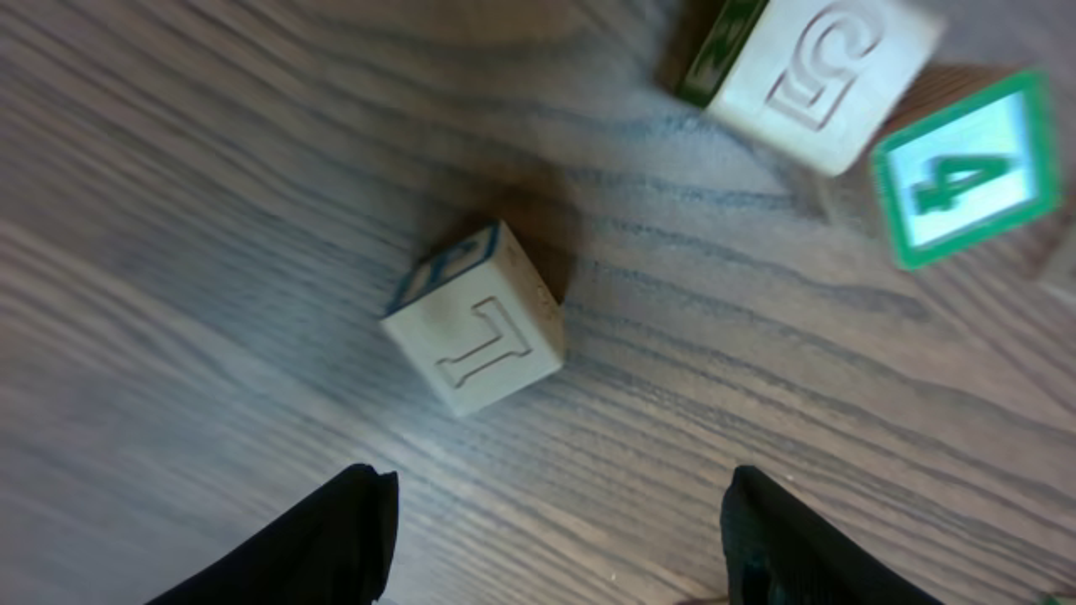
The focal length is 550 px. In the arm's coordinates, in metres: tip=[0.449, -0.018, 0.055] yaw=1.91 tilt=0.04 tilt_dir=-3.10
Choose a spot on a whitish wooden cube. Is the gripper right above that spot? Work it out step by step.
Whitish wooden cube: at (473, 321)
Spot straight below the gripper: (535, 393)
Error right in the picture ≈ -0.013 m
Error up in the picture ≈ 0.017 m
Picture right, in the arm's axes = (cos(yaw), sin(yaw)) = (cos(1.91), sin(1.91)) = (-0.333, 0.943)
Picture up, in the arm's axes = (-sin(yaw), cos(yaw)) = (-0.943, -0.333)
Move = error right × picture right + error up × picture up = -0.013 × (-0.333, 0.943) + 0.017 × (-0.943, -0.333) = (-0.012, -0.018) m
New position = tip + move = (0.449, -0.018) + (-0.012, -0.018) = (0.437, -0.036) m
Distance to move = √((-0.012)² + (-0.018)²) = 0.022 m
Lined up (within 0.02 m)? 0.022 ≥ 0.02, so no
